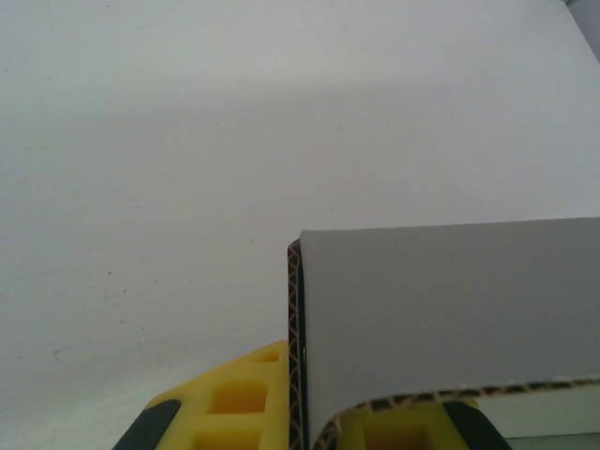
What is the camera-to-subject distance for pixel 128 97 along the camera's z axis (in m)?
0.178

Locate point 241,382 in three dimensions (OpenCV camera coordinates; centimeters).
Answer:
(-1.1, 3.1, 7.1)

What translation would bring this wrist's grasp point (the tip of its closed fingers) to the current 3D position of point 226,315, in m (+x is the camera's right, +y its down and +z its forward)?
(-0.034, 0.006, 0.072)

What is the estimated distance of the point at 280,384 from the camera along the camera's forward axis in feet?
0.224

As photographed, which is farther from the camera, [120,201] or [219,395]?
[120,201]

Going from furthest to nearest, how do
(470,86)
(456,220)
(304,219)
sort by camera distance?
(470,86)
(456,220)
(304,219)

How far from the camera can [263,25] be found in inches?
9.41

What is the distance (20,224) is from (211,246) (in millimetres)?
74

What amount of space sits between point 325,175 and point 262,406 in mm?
164

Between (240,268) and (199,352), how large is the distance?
1.63 inches

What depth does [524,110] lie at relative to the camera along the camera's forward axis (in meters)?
0.376

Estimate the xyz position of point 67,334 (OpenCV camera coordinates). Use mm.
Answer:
(-85, 40, 135)

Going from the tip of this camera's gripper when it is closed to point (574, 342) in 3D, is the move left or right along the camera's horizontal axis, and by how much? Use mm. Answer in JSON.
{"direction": "right", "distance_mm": 40}

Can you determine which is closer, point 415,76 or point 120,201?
point 120,201

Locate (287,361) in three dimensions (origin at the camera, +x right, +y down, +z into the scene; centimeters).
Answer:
(-0.2, 2.9, 7.8)

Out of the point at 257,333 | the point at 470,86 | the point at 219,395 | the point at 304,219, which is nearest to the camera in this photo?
the point at 219,395

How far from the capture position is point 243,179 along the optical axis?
7.57 inches

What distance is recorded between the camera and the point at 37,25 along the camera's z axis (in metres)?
0.169

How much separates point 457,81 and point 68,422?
363 millimetres

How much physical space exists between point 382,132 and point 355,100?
1.15 inches

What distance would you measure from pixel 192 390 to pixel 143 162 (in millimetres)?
130

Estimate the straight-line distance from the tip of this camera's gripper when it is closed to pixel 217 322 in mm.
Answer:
79

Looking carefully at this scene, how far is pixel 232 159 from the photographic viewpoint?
19.3cm

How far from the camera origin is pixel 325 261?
7.5 cm

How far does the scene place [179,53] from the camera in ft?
0.658

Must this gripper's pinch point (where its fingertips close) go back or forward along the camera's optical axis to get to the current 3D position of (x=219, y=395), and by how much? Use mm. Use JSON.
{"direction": "back", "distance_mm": 27}

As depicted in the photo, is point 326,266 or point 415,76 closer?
point 326,266
